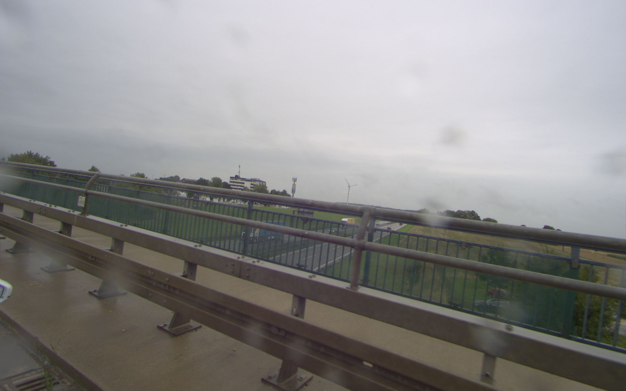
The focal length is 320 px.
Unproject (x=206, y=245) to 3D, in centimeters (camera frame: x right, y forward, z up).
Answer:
(-225, 669, -82)

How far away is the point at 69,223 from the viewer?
4.34 metres

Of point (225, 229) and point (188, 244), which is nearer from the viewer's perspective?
point (225, 229)

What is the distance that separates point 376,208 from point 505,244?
46.2 m

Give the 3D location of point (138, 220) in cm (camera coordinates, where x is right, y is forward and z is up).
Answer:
(-435, 795, -39)

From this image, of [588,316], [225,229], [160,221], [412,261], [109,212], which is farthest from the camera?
[588,316]

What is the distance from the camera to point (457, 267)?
4.31m

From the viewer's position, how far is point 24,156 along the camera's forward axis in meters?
73.2

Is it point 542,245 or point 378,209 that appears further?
point 542,245

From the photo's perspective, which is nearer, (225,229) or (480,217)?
(480,217)

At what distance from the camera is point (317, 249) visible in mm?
5378

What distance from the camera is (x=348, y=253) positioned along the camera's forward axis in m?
5.12

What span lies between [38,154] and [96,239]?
93.3 m

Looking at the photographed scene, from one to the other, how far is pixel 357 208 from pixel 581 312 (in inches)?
519

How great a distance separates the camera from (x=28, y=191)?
11.4 meters

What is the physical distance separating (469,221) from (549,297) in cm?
259

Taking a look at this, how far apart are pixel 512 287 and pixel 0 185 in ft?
57.8

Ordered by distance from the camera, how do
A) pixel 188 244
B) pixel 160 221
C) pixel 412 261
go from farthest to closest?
pixel 160 221 → pixel 188 244 → pixel 412 261

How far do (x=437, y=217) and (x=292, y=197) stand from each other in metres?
1.19

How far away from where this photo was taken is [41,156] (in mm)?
78727

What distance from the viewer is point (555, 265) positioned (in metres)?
12.6

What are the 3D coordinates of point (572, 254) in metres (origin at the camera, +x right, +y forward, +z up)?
(9.87, 12.32, -1.87)

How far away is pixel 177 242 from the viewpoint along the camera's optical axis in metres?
7.34
